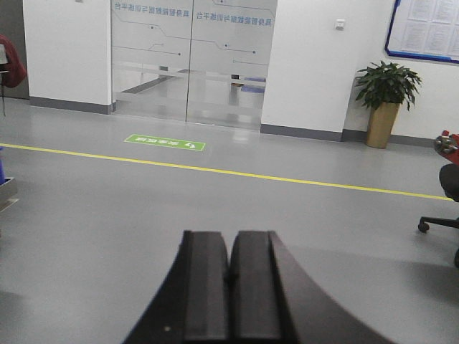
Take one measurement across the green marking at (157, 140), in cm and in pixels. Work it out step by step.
True size ≈ 75.0 cm
Edge pixels: (127, 137), (203, 147)
Size in pixels = √((203 − 127)² + (147 − 137)²) = 77 px
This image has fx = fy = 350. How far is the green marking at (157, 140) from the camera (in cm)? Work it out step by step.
Distance = focal length × true size ÷ size in pixels = 350 × 75.0 ÷ 77 = 340.9 cm
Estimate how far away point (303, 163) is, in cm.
325.9
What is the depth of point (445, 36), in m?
3.963
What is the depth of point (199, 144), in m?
3.510
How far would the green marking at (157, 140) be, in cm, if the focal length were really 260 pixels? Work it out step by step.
Distance = focal length × true size ÷ size in pixels = 260 × 75.0 ÷ 77 = 253.2 cm
